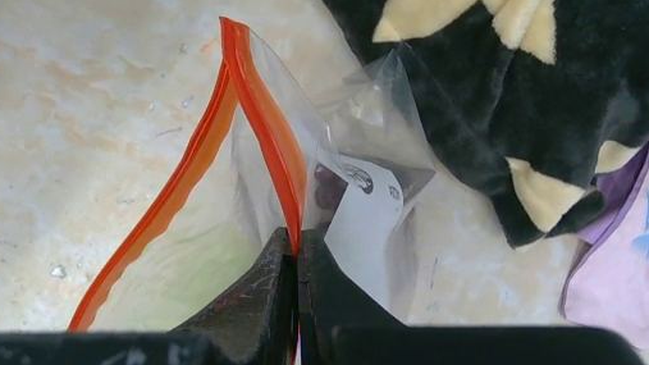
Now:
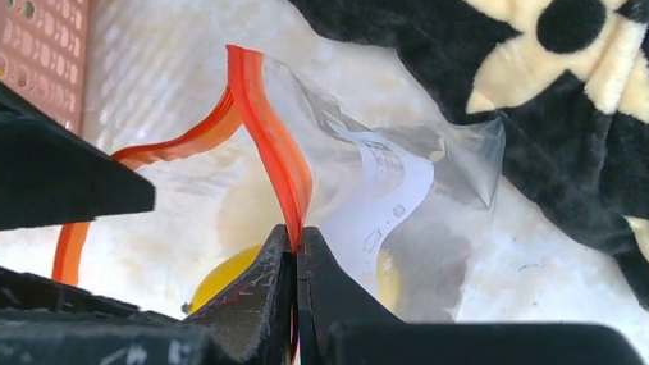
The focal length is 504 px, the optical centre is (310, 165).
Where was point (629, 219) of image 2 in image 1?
[509, 160]
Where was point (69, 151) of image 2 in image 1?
moved
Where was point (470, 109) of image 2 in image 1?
[376, 38]
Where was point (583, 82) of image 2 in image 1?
[492, 15]
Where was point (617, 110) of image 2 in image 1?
[519, 47]
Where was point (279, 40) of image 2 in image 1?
out of view
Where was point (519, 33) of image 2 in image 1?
out of view
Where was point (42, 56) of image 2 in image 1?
out of view
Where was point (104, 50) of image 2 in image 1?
out of view
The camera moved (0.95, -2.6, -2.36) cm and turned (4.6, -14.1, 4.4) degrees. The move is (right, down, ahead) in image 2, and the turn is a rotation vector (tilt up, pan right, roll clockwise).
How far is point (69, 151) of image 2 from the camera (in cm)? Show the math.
Match in image 1: it moved, so can't triangulate
Depth by eye ≈ 17.4 cm
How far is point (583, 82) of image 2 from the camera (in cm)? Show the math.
Match in image 1: (492, 15)
Lens distortion: small
Without the rotation = (492, 15) rotated by (-4.6, 14.1, -4.4) degrees = (630, 22)
Parallax in y = 22 - 82 = -60 px
Pixels from centre = 22 - 165 = -143 px
Depth = (focal length · move down - pixels from centre · move ahead) / parallax = (504 · (-2.6) - (-143) · (-2.36)) / (-60) = (-1310.4 - 337.48) / (-60) = -1647.88 / (-60) = 27.5 cm
